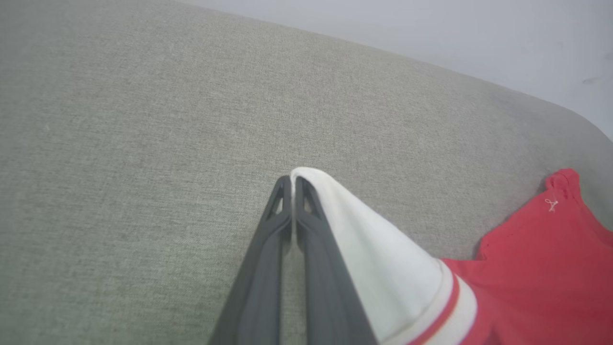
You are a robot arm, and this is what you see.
I need the depth offset of the pale wall near <431, 24> relative to the point at <132, 299>, please.
37.0 cm
Tell me if the point at <60, 305> is nearer to the camera than 30 cm.
Yep
How much further away from here is the point at <92, 173> than the point at <92, 264>?
2.7 cm
which is deeper the point at <219, 192> or the point at <272, 96>
The point at <272, 96>
